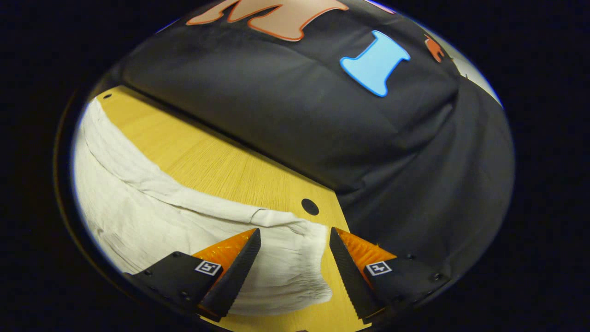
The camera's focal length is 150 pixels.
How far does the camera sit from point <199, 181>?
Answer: 204 mm
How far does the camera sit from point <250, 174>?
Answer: 303 mm
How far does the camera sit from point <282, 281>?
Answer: 146 mm
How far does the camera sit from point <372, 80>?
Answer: 245 mm
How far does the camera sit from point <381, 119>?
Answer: 320 mm
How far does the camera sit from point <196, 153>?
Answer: 239 mm
